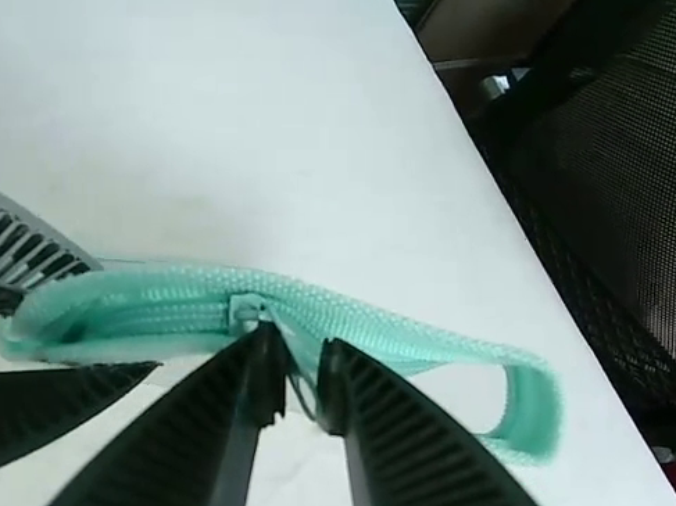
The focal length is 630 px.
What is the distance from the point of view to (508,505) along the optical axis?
0.287 feet

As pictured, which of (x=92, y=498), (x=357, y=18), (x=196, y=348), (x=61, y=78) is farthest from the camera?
(x=357, y=18)

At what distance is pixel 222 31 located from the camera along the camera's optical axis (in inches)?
13.49

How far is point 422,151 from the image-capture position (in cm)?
39.0

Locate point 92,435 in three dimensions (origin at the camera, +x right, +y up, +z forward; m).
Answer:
(-0.100, -0.075, 0.255)

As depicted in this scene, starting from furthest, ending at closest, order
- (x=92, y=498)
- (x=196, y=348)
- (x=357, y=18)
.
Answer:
(x=357, y=18) → (x=196, y=348) → (x=92, y=498)

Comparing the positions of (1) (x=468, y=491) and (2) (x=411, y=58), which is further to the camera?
(2) (x=411, y=58)

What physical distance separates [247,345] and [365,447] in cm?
3.7

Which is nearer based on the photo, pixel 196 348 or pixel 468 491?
pixel 468 491

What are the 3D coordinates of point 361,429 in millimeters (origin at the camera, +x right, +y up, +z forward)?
(4, -29, 106)

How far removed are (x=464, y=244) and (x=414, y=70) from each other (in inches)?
4.75

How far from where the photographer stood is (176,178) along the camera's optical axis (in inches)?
11.97

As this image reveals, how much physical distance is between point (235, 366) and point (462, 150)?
0.320 m

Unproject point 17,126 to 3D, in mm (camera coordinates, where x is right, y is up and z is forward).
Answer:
(-140, 55, 272)

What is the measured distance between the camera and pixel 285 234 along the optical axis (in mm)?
323

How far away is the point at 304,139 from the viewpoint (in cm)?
34.8

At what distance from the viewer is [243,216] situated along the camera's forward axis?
0.315 meters

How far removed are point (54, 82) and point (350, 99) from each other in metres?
0.164

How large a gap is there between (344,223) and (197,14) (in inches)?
5.42

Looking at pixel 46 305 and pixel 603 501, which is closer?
pixel 46 305

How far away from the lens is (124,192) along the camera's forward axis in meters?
0.289

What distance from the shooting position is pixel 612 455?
394 millimetres
